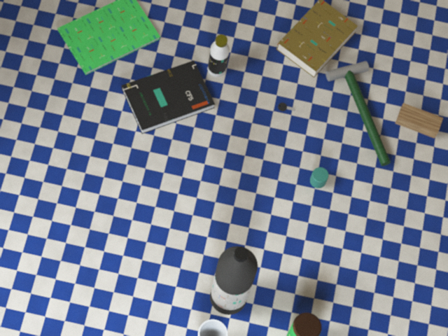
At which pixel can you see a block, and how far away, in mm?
(418,120), 2901 mm

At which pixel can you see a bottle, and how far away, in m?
[233,280], 2.470 m

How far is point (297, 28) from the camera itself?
117.36 inches

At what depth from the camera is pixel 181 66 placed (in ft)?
9.578

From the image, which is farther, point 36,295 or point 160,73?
point 160,73

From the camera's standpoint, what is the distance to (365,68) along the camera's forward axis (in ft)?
9.719

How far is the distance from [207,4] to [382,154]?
2.022 ft

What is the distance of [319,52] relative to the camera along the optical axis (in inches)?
116.44

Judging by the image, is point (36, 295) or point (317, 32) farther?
point (317, 32)

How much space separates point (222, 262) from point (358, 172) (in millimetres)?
553

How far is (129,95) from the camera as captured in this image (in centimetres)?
287.4

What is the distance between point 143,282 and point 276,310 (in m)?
0.323

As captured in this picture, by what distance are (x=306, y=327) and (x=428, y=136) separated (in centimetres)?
66.1

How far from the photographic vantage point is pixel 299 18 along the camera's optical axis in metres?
3.032

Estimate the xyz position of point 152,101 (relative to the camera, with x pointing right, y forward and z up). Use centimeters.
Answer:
(-17.9, 287.2, 16.6)

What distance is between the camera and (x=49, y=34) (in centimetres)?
294.9

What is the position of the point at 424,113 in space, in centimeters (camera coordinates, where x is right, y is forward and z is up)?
(51.1, 291.1, 13.8)

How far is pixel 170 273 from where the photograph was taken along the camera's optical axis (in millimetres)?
2717

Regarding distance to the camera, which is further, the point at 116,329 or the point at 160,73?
the point at 160,73
